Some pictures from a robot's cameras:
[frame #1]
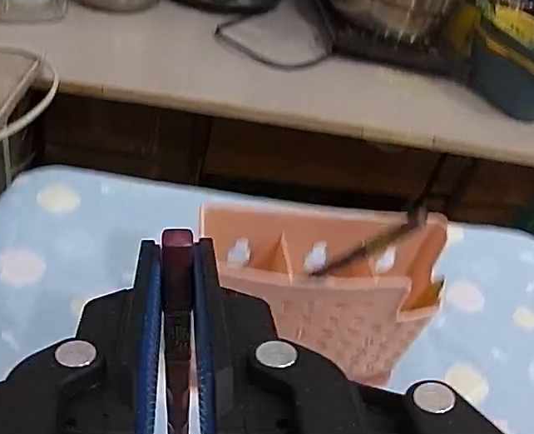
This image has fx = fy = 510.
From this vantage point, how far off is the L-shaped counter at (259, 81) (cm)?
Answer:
Its depth is about 73.4 centimetres.
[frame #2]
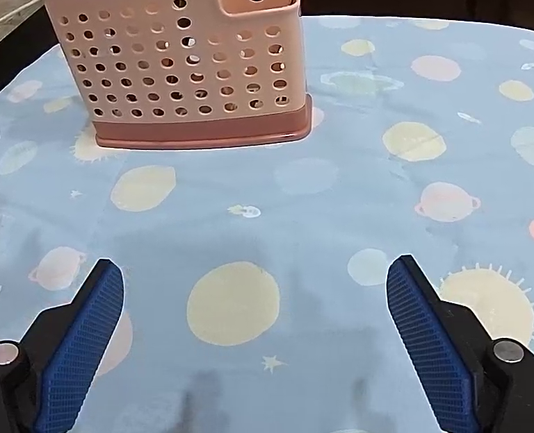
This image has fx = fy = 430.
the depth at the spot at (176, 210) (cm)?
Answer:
The depth is 29.1 centimetres.
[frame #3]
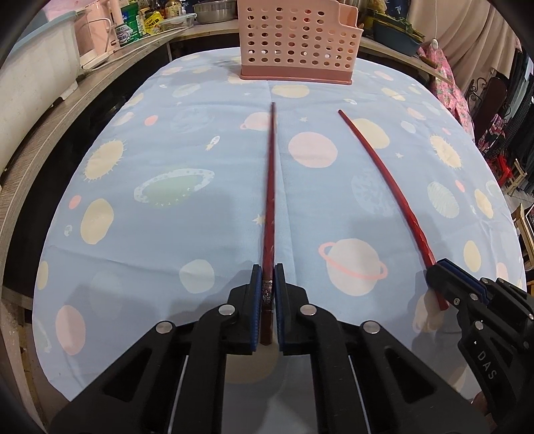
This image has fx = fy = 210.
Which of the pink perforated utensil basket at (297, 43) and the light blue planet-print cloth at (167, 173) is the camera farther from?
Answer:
My answer is the pink perforated utensil basket.
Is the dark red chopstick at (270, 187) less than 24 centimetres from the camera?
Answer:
Yes
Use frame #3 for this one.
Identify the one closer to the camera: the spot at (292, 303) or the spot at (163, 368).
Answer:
The spot at (163, 368), I think.
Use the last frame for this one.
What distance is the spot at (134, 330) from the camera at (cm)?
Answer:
10.4 centimetres.
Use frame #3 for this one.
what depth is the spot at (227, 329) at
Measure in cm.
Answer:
7.0 centimetres, roughly.
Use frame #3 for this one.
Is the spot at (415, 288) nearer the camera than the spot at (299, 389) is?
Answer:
No
